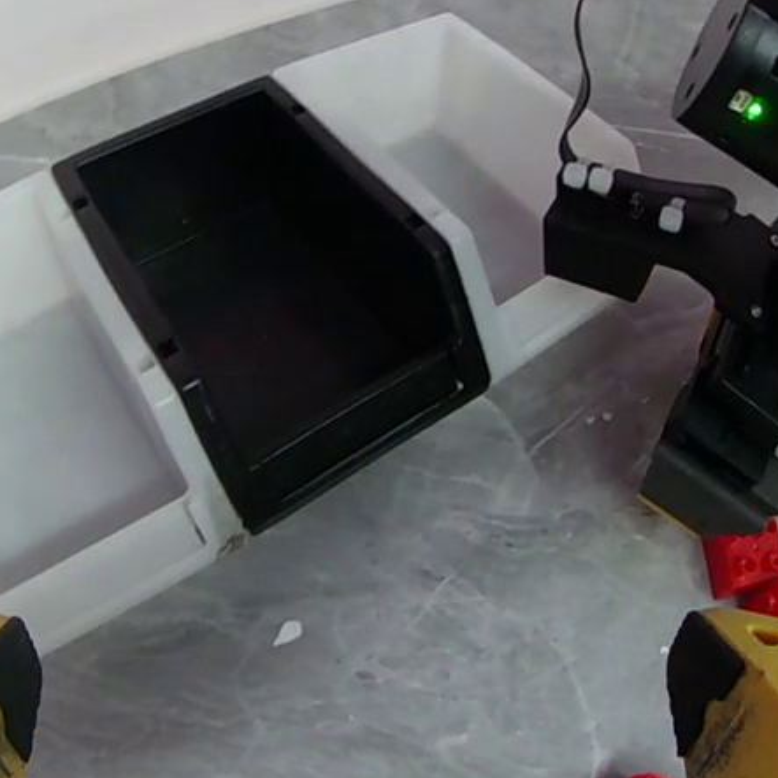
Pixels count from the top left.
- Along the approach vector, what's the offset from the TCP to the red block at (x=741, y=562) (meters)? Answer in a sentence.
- Counting only the direction the gripper points, the red block at (x=741, y=562) is ahead of the jaw tips by 0.125 meters.
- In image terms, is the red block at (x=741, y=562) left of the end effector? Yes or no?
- no
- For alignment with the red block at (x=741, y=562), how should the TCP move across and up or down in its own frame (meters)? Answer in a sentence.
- In the gripper's frame, pointing the fingers straight at the red block at (x=741, y=562) calls for a shift of 0.162 meters to the right and 0.136 meters down.
